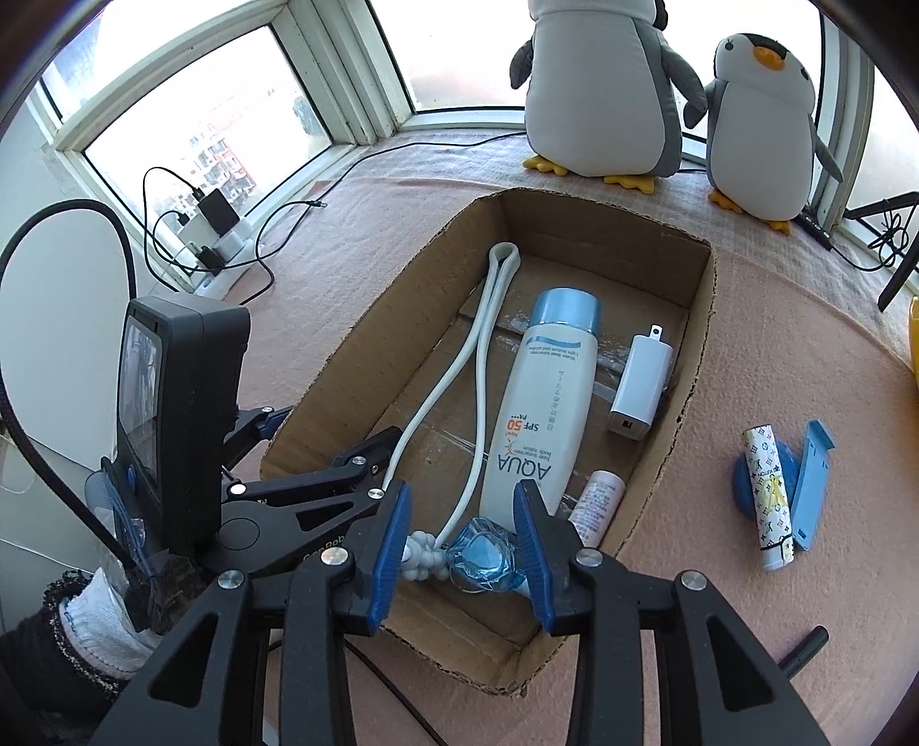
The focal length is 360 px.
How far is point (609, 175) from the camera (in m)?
0.300
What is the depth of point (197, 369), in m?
0.079
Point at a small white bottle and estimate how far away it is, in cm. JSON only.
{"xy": [540, 423], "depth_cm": 17.4}
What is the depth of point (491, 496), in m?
0.173
